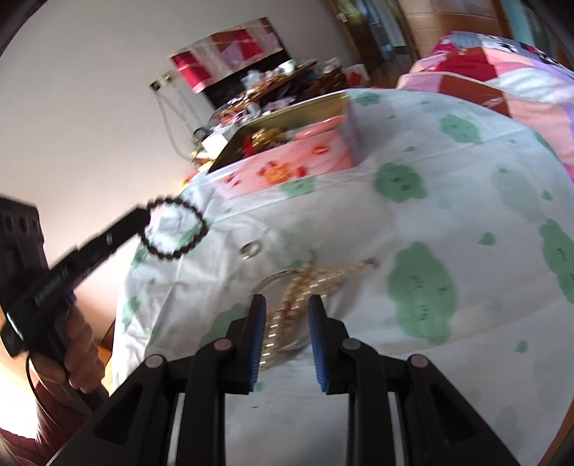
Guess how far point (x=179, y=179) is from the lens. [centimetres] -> Somewhere near 147.6 centimetres.
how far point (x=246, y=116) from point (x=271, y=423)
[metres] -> About 1.497 metres apart.
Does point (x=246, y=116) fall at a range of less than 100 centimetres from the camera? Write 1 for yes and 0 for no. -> 0
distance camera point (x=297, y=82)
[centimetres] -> 156.3 centimetres or so.
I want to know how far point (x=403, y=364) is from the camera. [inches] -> 2.5 inches, roughly.
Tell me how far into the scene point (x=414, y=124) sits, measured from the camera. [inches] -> The camera is 9.2 inches from point (x=414, y=124).
